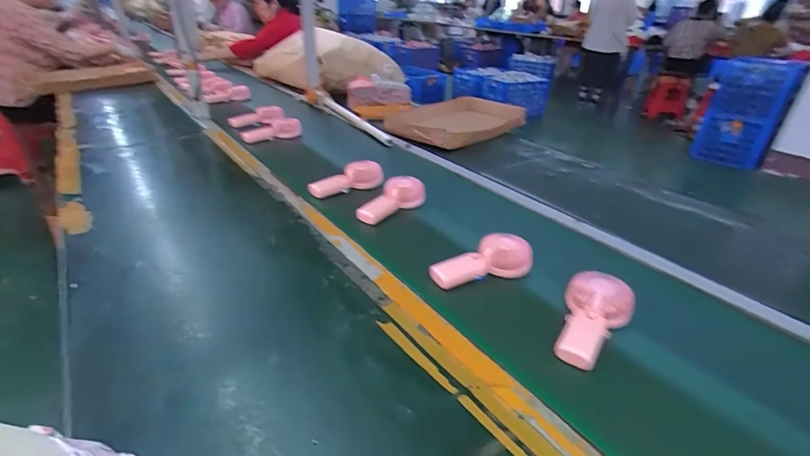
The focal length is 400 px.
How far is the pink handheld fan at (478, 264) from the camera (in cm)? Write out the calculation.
Edges: (428, 269), (532, 251)
Actual span ~ 18.4 cm
Apparent span = sqrt((532 - 428)**2 + (269 - 251)**2) = 106 px
Distance from the camera = focal length * actual span / apparent span = 400 * 18.4 / 106 = 69.4 cm
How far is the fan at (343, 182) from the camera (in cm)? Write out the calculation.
Edges: (307, 186), (383, 171)
Actual span ~ 19.1 cm
Apparent span = sqrt((383 - 307)**2 + (186 - 171)**2) = 77 px
Distance from the camera = focal length * actual span / apparent span = 400 * 19.1 / 77 = 99.2 cm
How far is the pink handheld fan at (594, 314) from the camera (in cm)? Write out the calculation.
Edges: (608, 274), (577, 368)
Actual span ~ 14.5 cm
Apparent span = sqrt((608 - 577)**2 + (368 - 274)**2) = 99 px
Distance from the camera = focal length * actual span / apparent span = 400 * 14.5 / 99 = 58.6 cm
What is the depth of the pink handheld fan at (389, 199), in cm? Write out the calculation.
Edges: (355, 214), (425, 186)
Actual span ~ 16.8 cm
Apparent span = sqrt((425 - 355)**2 + (214 - 186)**2) = 75 px
Distance from the camera = focal length * actual span / apparent span = 400 * 16.8 / 75 = 89.6 cm
